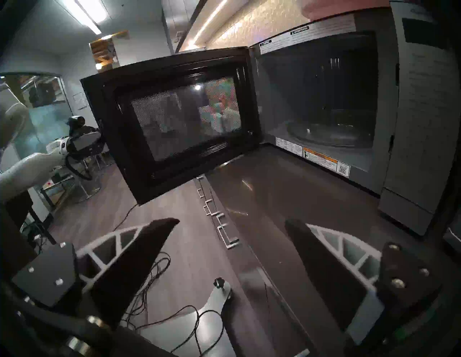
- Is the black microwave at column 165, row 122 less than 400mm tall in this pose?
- yes
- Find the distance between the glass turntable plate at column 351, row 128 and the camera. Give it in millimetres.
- 432mm
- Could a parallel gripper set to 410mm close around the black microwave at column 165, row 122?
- yes
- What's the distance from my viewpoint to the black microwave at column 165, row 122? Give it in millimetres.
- 406mm
